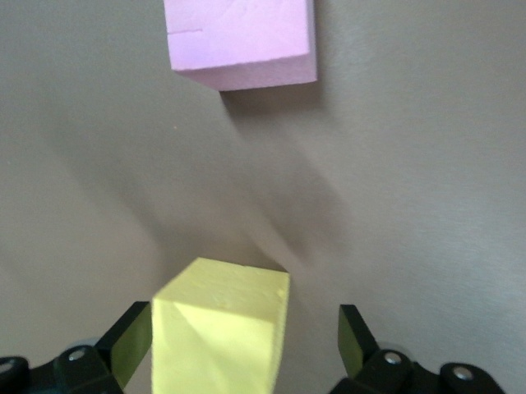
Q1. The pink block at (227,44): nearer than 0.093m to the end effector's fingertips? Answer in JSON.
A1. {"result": false}

